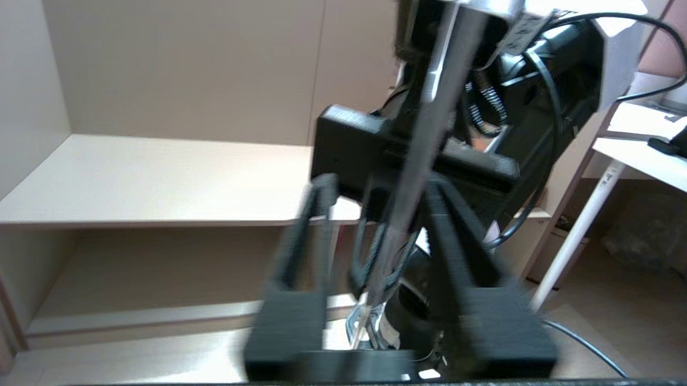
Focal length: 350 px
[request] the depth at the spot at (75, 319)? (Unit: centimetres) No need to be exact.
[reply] It's about 99 cm away.
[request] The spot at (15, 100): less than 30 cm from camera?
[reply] No
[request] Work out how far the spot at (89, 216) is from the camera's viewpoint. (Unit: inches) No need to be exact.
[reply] It's 32 in away.
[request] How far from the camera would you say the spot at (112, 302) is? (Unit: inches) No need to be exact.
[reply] Approximately 42 in.
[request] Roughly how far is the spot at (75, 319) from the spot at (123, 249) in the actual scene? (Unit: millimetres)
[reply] That's roughly 286 mm.
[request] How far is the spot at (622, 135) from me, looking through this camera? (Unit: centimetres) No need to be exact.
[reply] 109 cm, roughly.
